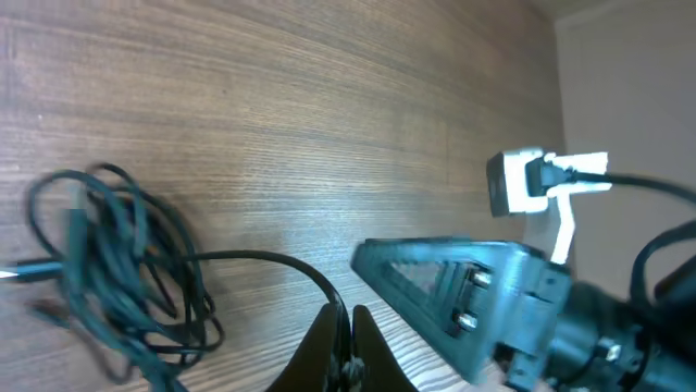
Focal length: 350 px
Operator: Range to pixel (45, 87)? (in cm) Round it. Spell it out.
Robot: Twenty-two centimetres
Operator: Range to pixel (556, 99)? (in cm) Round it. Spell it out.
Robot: Seventy-eight centimetres
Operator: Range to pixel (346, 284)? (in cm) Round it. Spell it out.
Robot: Thirty-six centimetres
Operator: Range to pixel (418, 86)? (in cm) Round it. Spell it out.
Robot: Forty-six centimetres
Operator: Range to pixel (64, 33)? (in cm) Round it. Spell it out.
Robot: Twenty-two centimetres
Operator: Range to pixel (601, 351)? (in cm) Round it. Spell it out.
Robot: Eighteen centimetres
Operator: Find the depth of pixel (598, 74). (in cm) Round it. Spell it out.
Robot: Seventy-five centimetres
